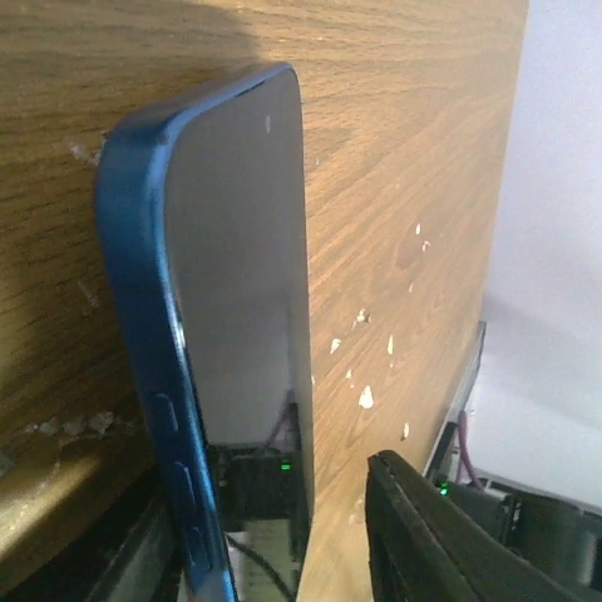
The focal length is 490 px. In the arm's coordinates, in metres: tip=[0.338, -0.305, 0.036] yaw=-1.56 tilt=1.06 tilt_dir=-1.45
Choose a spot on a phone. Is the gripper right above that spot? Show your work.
Phone: pixel (198, 187)
Where the gripper would land: (179, 444)
Gap right in the picture ≈ -0.019 m (measured in the arm's xy plane; from this camera angle, the point appears right of the landing spot)
Gap up in the picture ≈ 0.057 m
Picture right, in the arm's axes = (cos(yaw), sin(yaw)) = (cos(-1.56), sin(-1.56)) = (0.011, -1.000)
Picture up, in the arm's axes = (-sin(yaw), cos(yaw)) = (1.000, 0.011)
Move = gap right * picture right + gap up * picture up = -0.019 * (0.011, -1.000) + 0.057 * (1.000, 0.011) = (0.057, 0.020) m
Goal = tip + move = (0.338, -0.305) + (0.057, 0.020) = (0.395, -0.285) m
Length of the move = sqrt(0.057^2 + 0.020^2) = 0.060 m
Lined up (within 0.02 m)? 0.060 >= 0.02, so no
